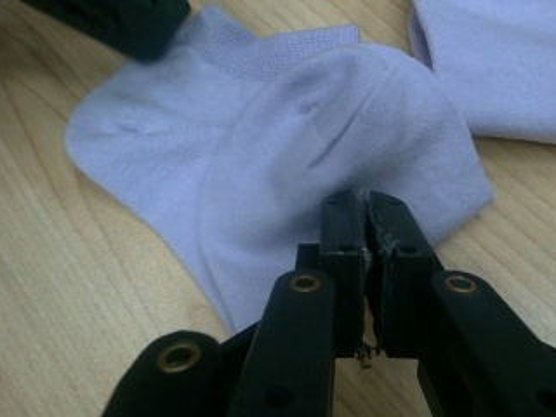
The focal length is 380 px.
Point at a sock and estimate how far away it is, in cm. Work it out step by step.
Position in the image: (226, 132)
Endpoints: (164, 238), (412, 59)
Size in pixels = sqrt((412 - 164)^2 + (238 - 59)^2) = 306 px
Actual size ≈ 8.5 cm
Distance from the camera = focal length * actual size / size in pixels = 380 * 8.5 / 306 = 10.6 cm
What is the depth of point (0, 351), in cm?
10.2
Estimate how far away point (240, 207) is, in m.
0.095
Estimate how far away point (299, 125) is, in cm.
9.6
